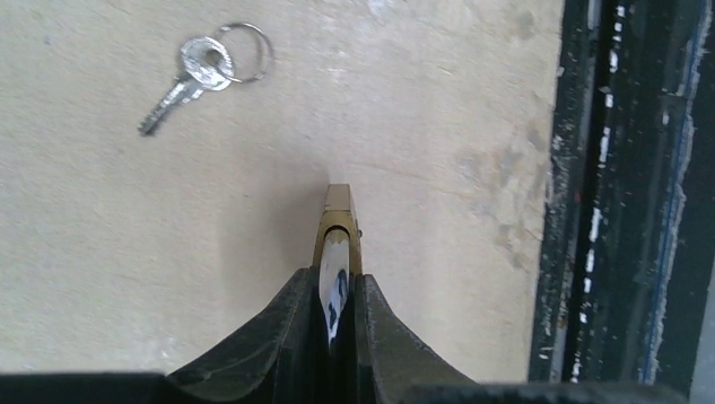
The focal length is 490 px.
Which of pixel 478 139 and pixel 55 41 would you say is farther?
pixel 478 139

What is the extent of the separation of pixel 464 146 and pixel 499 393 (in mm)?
210

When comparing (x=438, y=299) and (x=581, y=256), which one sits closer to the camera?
(x=438, y=299)

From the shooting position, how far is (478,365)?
0.868 feet

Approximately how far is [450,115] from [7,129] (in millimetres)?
174

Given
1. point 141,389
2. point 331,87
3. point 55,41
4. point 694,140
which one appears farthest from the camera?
point 694,140

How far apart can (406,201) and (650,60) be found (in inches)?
6.57

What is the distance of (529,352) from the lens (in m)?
0.28

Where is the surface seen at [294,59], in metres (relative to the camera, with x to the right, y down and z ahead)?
(-0.025, -0.057, 0.195)

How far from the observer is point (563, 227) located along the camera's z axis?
0.27 metres

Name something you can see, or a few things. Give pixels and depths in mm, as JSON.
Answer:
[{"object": "key", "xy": [198, 66], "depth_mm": 181}]

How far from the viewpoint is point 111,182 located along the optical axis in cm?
17.7

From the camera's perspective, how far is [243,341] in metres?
0.09

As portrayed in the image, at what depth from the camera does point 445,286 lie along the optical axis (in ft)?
0.81

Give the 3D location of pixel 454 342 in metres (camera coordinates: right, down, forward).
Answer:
(0.051, 0.074, 0.255)

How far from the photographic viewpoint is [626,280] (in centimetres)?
29.4

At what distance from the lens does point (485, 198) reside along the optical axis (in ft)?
0.81

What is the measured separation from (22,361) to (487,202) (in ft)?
0.68
